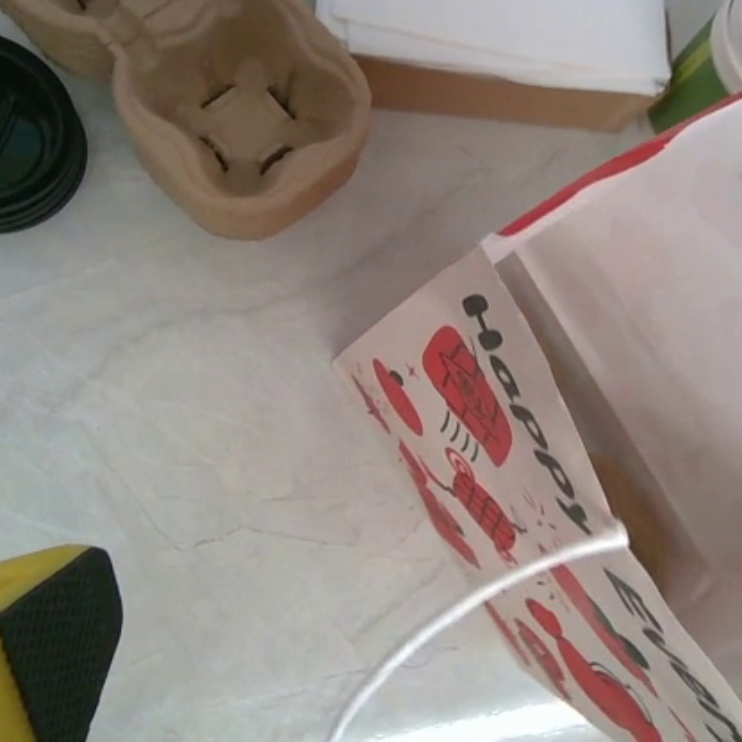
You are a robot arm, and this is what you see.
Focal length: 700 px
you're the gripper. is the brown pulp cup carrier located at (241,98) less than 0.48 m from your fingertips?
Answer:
Yes
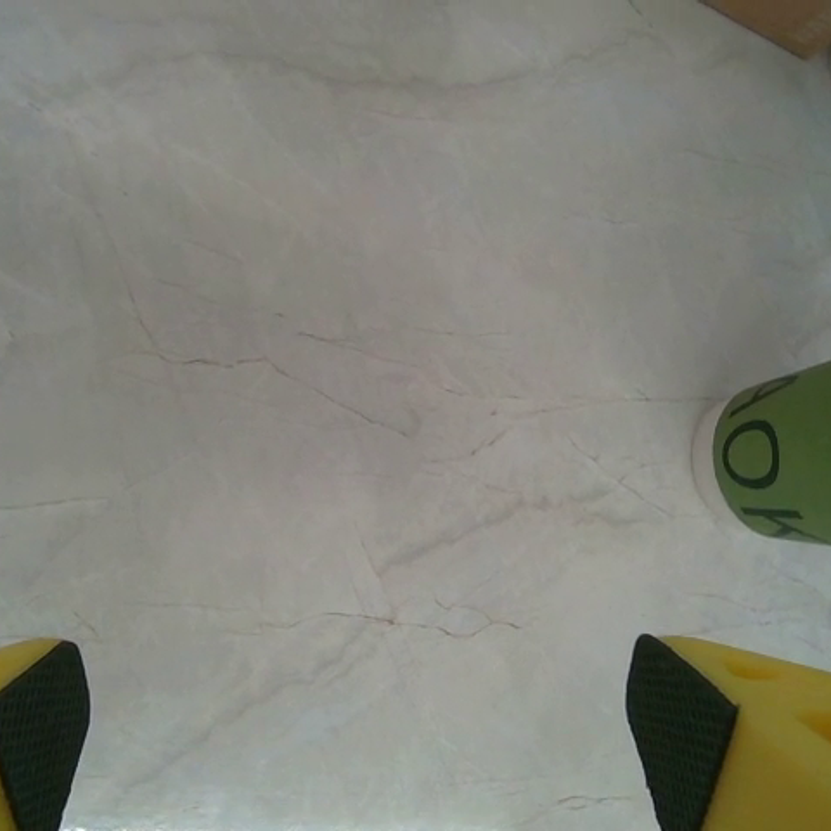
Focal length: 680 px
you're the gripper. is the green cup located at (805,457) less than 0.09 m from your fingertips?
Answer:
No
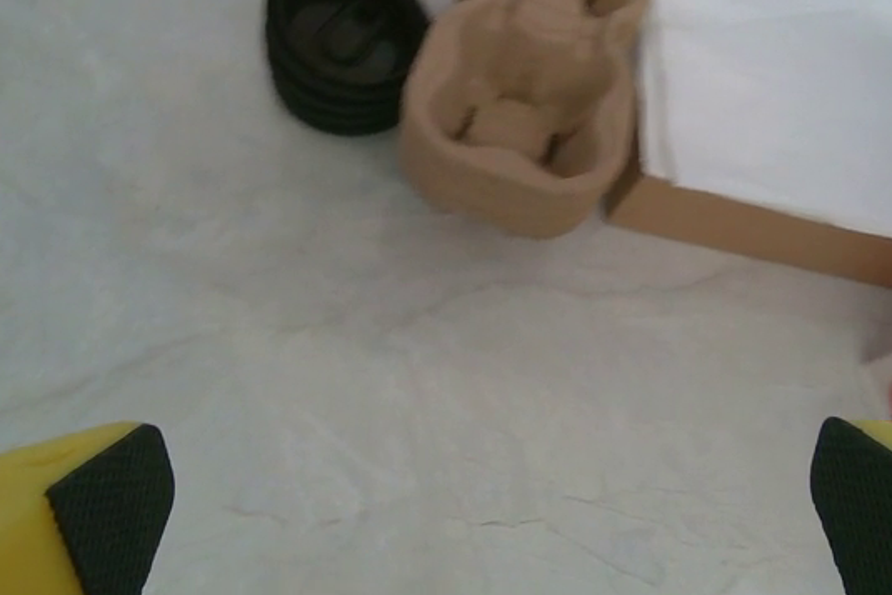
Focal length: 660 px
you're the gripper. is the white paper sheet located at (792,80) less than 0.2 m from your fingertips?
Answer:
No
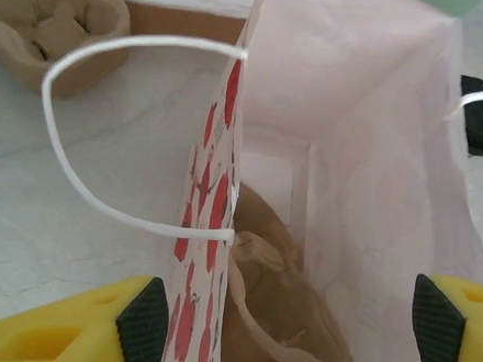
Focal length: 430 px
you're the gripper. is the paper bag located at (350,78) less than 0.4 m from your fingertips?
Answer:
Yes
